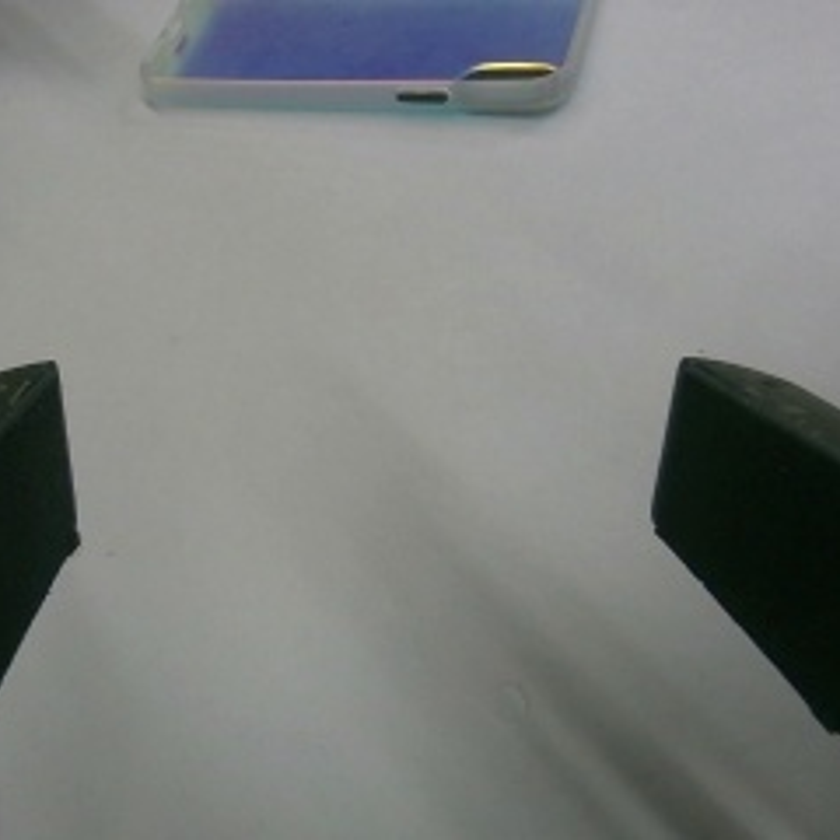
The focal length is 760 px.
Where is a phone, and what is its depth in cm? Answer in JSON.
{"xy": [477, 57], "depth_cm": 24.0}
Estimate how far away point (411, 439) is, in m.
0.175
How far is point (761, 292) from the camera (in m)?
0.174
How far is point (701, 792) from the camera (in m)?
0.126
